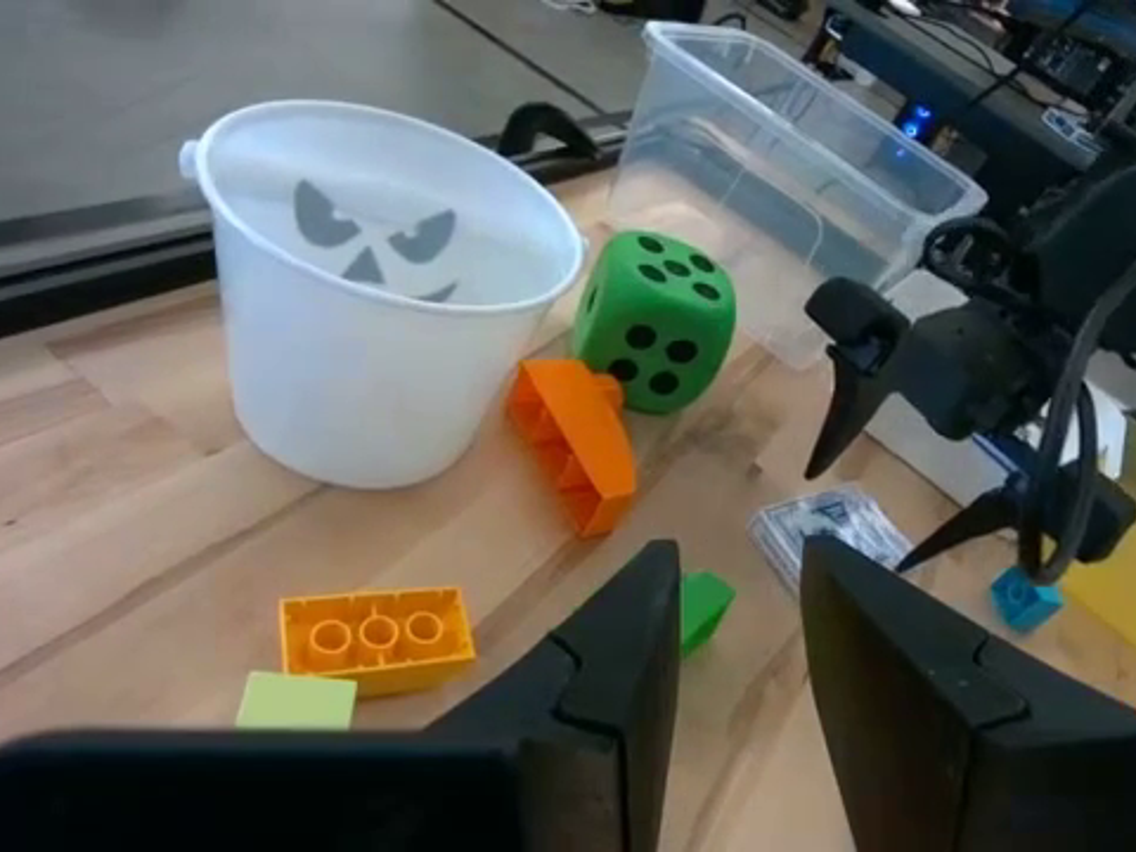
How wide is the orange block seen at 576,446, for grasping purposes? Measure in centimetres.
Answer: Around 5.0 centimetres across.
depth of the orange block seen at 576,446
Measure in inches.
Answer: Roughly 14.7 inches.
